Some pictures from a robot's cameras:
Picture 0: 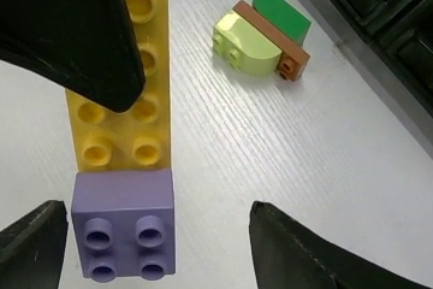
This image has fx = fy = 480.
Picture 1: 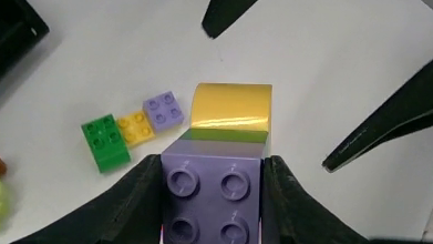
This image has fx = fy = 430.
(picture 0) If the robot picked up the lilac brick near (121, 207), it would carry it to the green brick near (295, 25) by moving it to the right in the frame.
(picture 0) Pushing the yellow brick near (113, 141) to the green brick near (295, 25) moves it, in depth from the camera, farther
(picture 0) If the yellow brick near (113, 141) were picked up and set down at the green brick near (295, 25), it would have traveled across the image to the right.
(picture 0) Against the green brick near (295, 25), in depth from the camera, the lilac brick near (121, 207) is closer.
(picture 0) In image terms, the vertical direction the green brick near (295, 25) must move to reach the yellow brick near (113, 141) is down.
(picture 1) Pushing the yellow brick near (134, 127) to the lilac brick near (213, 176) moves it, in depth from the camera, closer
